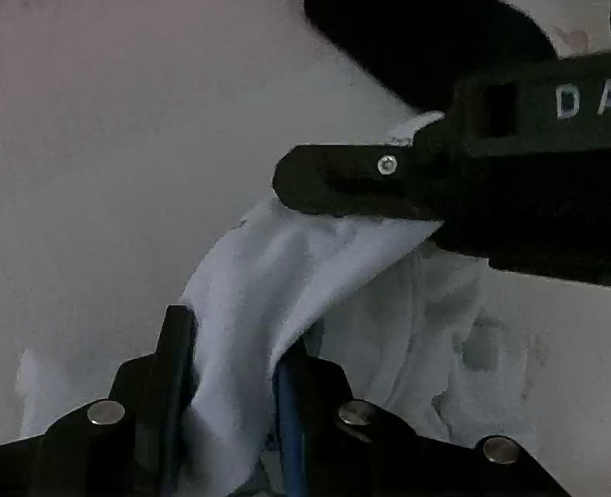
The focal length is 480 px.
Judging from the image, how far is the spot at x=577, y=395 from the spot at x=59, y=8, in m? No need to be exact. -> 0.37 metres.
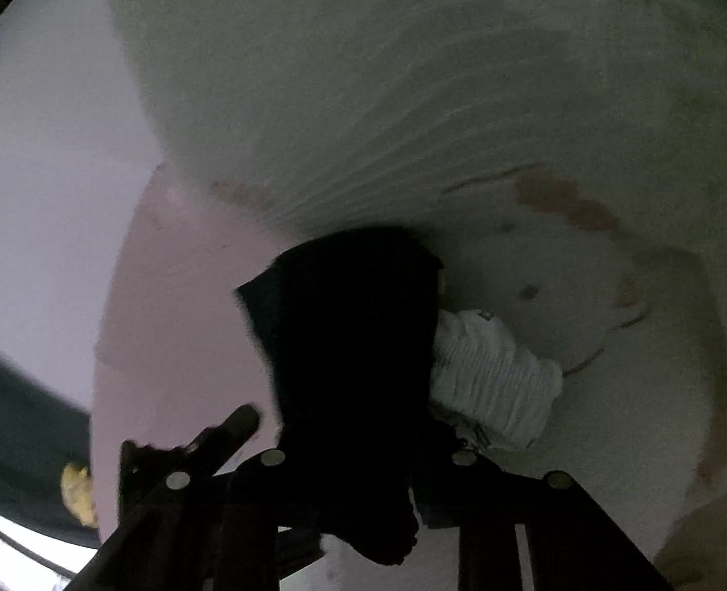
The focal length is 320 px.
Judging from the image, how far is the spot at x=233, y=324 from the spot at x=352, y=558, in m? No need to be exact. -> 0.46 metres.
